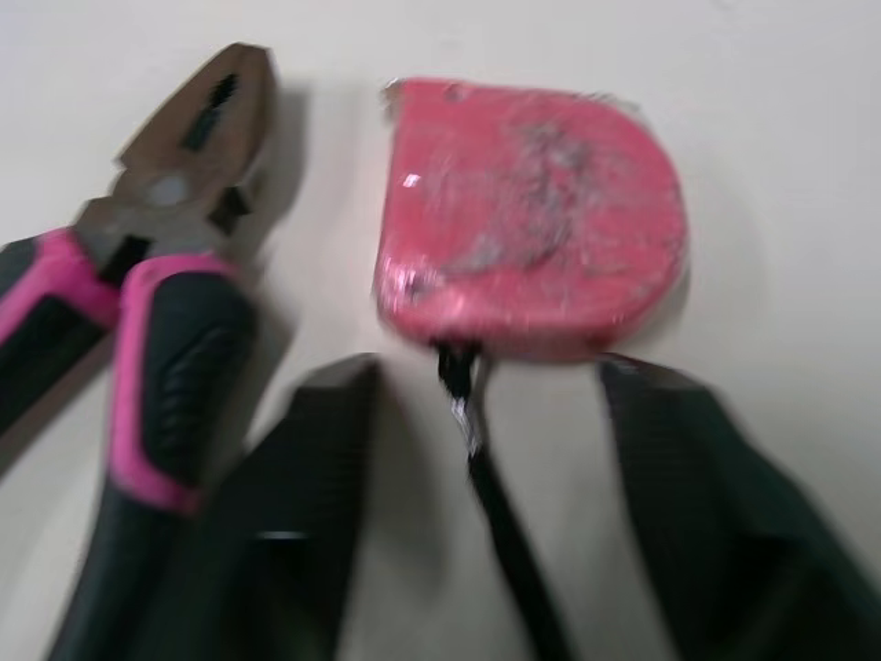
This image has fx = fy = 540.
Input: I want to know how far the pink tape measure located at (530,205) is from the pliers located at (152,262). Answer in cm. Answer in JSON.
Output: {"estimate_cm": 7}
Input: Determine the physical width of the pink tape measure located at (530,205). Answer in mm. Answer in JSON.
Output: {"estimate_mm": 58}
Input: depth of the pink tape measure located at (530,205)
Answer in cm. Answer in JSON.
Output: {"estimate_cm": 10}
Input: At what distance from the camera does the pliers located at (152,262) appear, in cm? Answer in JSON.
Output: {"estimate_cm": 9}
